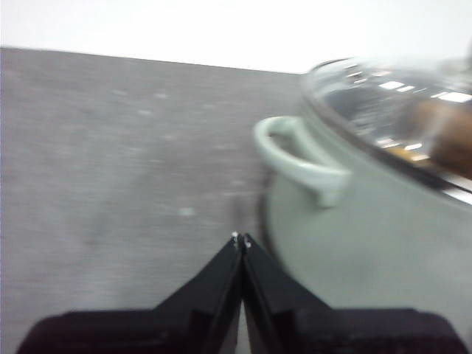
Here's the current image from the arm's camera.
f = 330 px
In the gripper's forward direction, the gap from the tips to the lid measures 9 in.
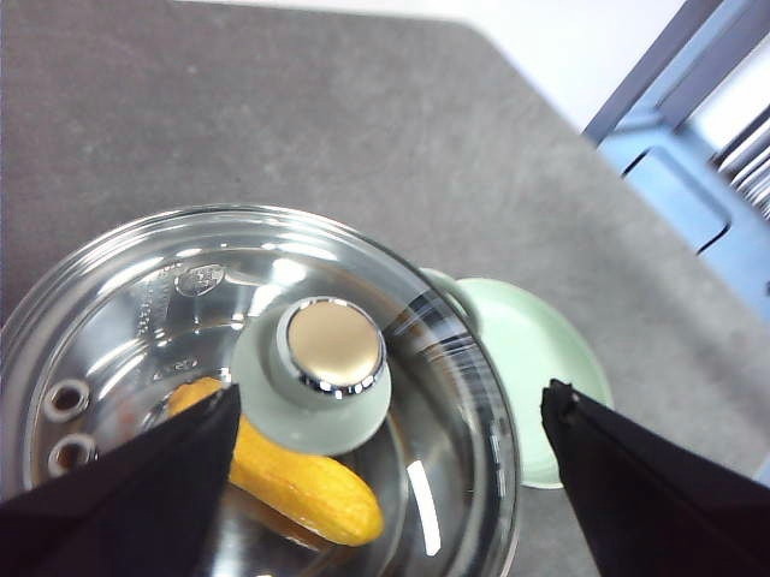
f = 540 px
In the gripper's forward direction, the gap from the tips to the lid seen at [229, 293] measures 8 in.
